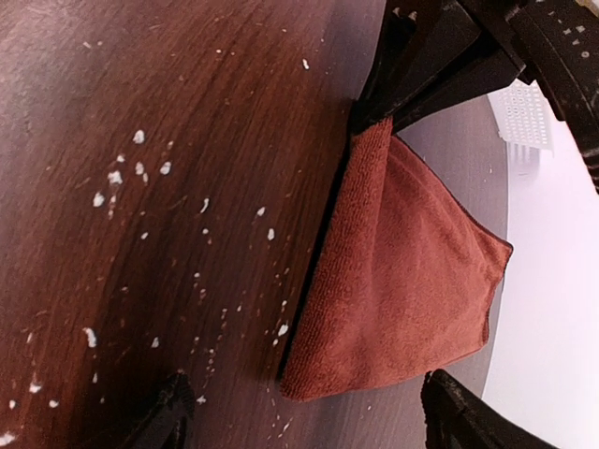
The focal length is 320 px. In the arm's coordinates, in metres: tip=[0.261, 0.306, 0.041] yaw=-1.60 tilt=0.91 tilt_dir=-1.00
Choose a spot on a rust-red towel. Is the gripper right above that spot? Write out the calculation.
Rust-red towel: pixel (408, 275)
Spot straight below the gripper: (249, 366)
Gap right in the image ~ 0.105 m
Gap up in the image ~ 0.027 m
Image right, in the arm's axes = (cos(yaw), sin(yaw)) = (cos(-1.60), sin(-1.60)) = (-0.029, -1.000)
Image up, in the arm's axes = (-sin(yaw), cos(yaw)) = (1.000, -0.029)
Move = gap right * image right + gap up * image up = 0.105 * (-0.029, -1.000) + 0.027 * (1.000, -0.029) = (0.024, -0.106) m
Goal = tip + move = (0.261, 0.306) + (0.024, -0.106) = (0.285, 0.200) m
Distance to move = sqrt(0.024**2 + (-0.106)**2) = 0.109 m
Lined up (within 0.02 m)? 0.109 >= 0.02, so no
